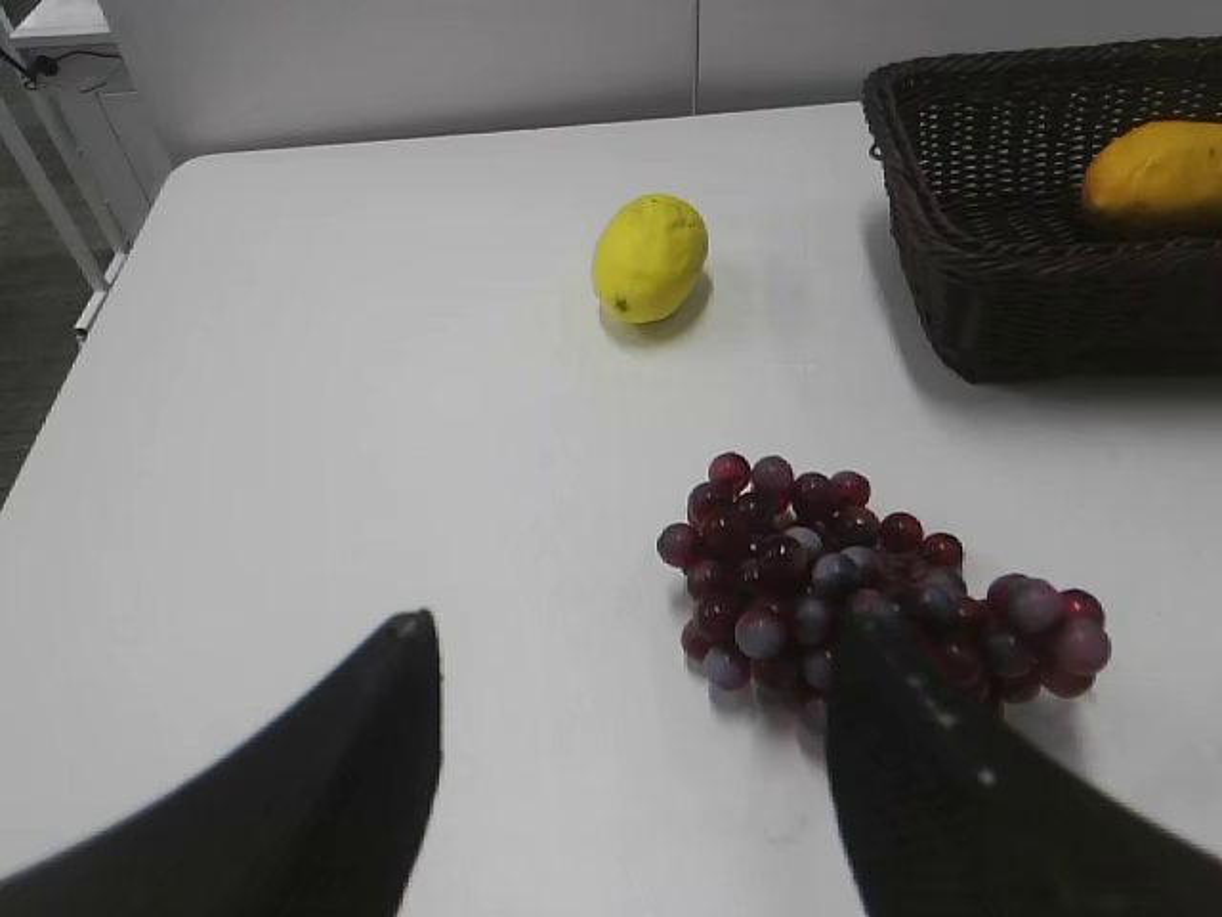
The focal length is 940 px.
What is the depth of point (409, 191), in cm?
63.7
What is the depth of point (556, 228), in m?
0.594
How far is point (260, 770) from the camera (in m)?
0.081
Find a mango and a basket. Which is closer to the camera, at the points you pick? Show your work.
Mango: pixel (1156, 174), depth ≈ 46.2 cm
Basket: pixel (1043, 289), depth ≈ 39.8 cm
Comparison: 39.8 < 46.2
Closer to the camera: basket
